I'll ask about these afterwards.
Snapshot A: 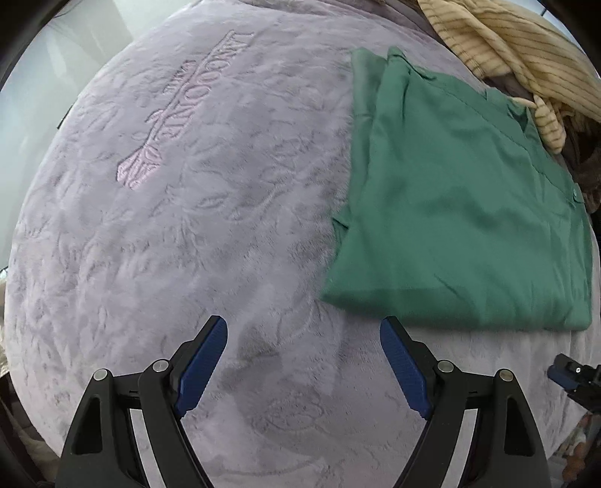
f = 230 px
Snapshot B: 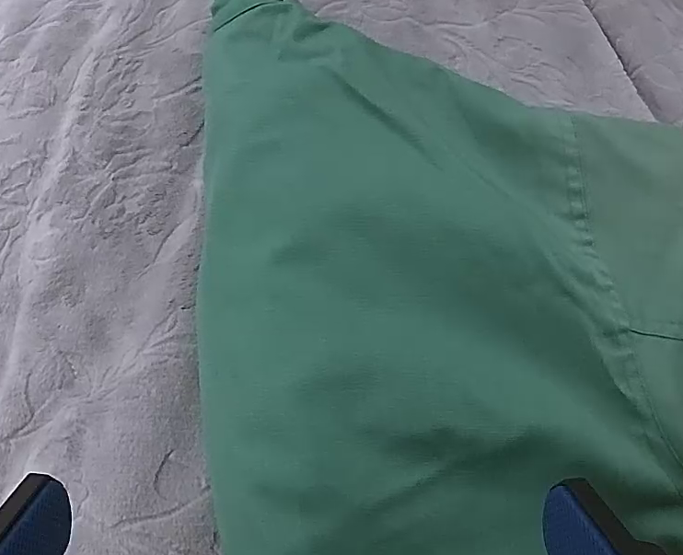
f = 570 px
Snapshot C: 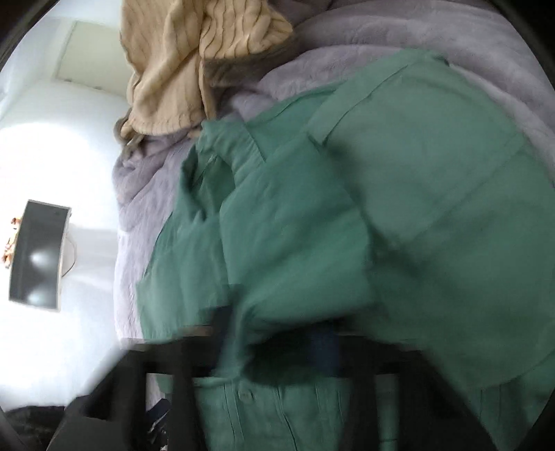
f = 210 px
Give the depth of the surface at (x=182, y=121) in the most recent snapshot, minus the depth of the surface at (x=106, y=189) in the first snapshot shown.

12.6 centimeters.

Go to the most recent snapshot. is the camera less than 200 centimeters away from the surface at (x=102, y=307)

Yes.

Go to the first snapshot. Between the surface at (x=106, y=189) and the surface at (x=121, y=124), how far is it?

8.5 centimeters.

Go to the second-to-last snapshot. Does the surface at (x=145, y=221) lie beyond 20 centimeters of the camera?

Yes.

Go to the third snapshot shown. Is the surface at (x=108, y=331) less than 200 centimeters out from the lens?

Yes.

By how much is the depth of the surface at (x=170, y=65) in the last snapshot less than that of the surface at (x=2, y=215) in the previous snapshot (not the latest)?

9.4 centimeters.

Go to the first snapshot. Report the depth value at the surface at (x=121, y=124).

16.2 centimeters.

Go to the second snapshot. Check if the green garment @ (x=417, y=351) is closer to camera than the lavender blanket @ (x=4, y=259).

Yes.

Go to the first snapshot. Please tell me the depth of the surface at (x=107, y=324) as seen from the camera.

11.9 centimeters.

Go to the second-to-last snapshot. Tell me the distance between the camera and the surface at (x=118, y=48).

33.1 centimeters.

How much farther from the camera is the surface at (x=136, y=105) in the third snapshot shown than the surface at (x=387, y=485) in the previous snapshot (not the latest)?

4.2 centimeters.

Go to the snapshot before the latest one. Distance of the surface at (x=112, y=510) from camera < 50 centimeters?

Yes.

